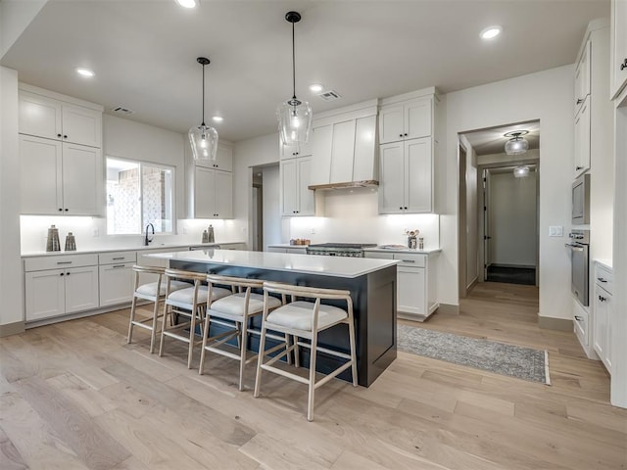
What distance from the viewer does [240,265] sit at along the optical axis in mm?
2723

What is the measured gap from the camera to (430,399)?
2176mm

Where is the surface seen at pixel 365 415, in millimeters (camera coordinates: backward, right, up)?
(-1986, 327, -1126)

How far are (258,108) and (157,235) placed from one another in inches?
108

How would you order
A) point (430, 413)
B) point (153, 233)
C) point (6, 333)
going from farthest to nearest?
1. point (153, 233)
2. point (6, 333)
3. point (430, 413)

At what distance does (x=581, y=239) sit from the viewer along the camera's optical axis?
292 centimetres

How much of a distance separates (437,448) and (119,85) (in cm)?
473

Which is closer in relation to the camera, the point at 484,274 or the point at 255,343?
the point at 255,343

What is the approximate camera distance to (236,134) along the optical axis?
5.98 metres

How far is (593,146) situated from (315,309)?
2.88 meters

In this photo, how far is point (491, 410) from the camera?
2029 millimetres

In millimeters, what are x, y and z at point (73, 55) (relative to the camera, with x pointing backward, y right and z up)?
(-3172, -2384, 1789)

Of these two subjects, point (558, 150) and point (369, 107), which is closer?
point (558, 150)

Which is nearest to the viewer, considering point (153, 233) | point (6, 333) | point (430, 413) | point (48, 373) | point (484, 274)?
point (430, 413)

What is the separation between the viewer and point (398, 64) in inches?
134

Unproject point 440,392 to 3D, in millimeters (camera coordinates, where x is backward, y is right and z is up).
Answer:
(-2266, 902, -1118)

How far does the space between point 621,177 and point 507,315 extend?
8.63 feet

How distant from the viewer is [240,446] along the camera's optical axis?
5.65 ft

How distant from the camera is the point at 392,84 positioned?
3918 millimetres

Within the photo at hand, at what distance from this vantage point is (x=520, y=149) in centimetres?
500

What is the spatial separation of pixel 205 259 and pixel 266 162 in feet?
11.5

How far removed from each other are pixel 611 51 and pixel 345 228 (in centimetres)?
350
